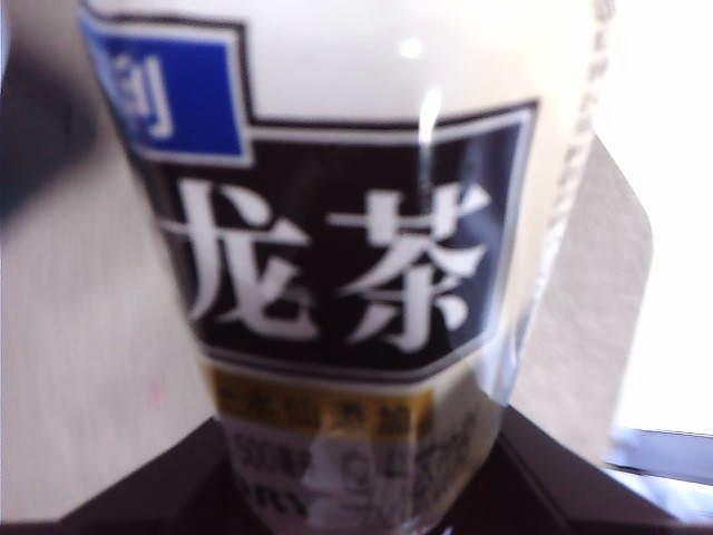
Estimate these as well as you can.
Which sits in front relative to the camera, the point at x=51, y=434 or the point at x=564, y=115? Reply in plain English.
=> Of the point at x=51, y=434 and the point at x=564, y=115, the camera is closer to the point at x=564, y=115.
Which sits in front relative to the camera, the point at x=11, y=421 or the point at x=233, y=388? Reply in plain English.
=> Of the point at x=11, y=421 and the point at x=233, y=388, the camera is closer to the point at x=233, y=388.
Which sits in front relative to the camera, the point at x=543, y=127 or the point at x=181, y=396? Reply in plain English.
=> Of the point at x=543, y=127 and the point at x=181, y=396, the camera is closer to the point at x=543, y=127.
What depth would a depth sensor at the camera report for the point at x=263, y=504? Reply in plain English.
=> The depth at the point at x=263, y=504 is 7.6 cm.
